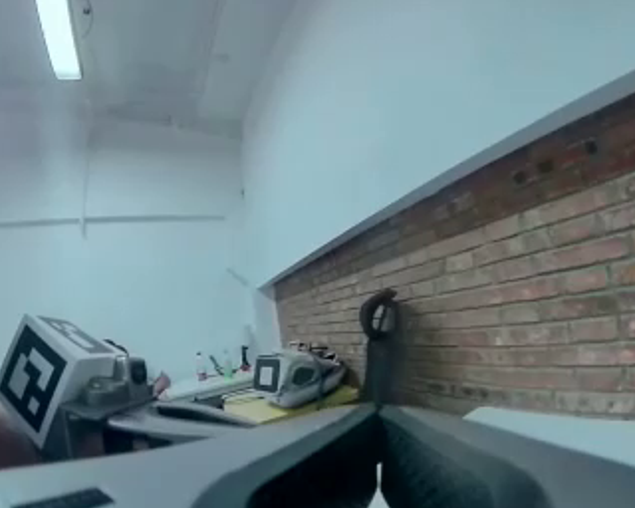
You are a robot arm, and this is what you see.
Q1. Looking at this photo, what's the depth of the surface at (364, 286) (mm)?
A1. 1345 mm

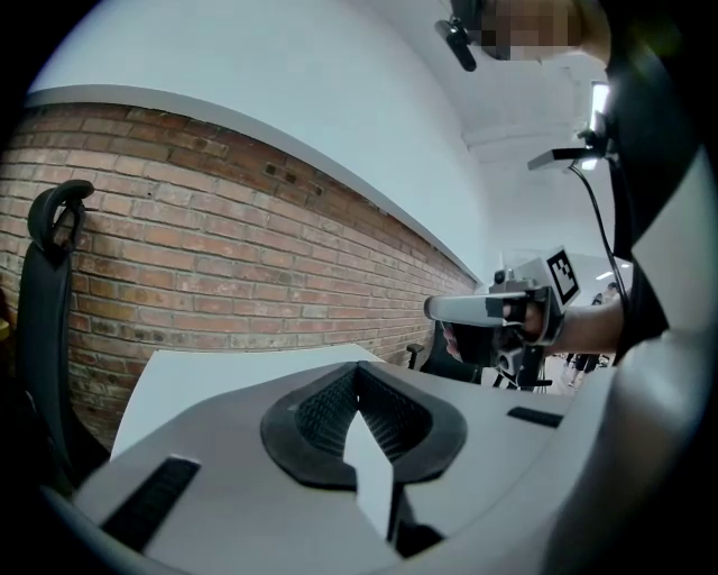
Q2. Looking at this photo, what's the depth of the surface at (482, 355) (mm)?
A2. 168 mm

